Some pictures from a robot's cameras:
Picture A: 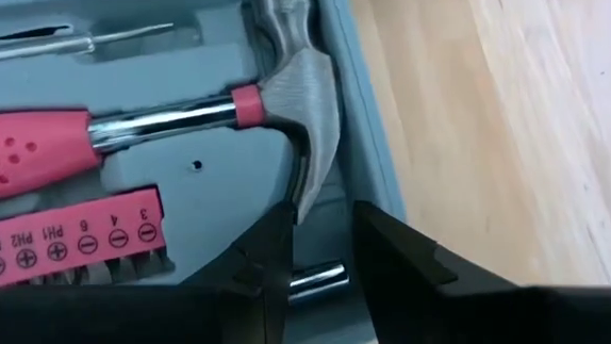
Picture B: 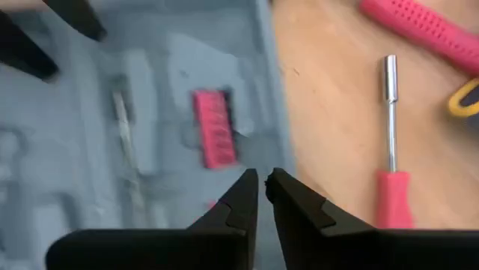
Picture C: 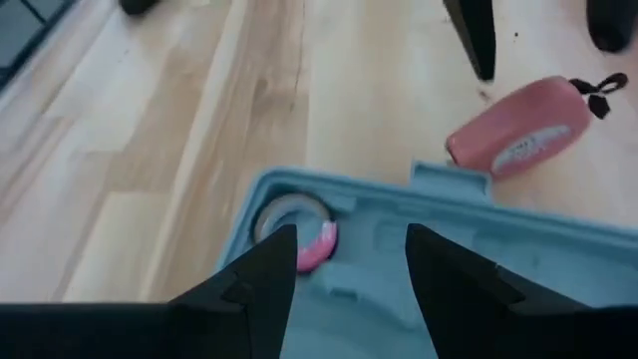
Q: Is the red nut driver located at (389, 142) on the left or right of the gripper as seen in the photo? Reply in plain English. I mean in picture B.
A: From what I can see, right.
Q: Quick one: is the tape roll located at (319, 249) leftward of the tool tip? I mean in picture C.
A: Yes
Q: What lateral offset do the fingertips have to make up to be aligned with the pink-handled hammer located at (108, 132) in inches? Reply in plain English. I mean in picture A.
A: It comes to 2.5 in to the left.
